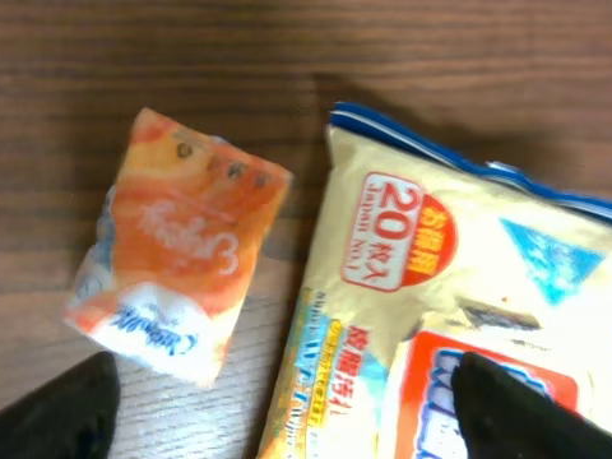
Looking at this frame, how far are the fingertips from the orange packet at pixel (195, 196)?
Distance is 5.7 cm.
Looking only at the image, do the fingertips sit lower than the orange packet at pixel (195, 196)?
Yes.
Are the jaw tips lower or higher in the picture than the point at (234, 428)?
In the picture, the jaw tips appear higher than the point at (234, 428).
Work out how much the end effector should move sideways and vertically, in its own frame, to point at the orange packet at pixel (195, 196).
Go 2.5 cm left and 2.7 cm up.
